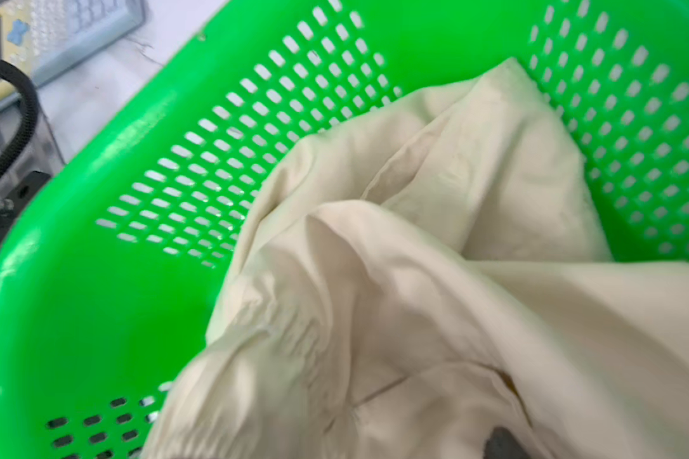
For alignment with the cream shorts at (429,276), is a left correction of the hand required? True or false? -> false
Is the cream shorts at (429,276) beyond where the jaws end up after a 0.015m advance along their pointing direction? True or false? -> true
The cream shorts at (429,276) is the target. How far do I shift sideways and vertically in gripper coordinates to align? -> right by 0.016m, up by 0.023m
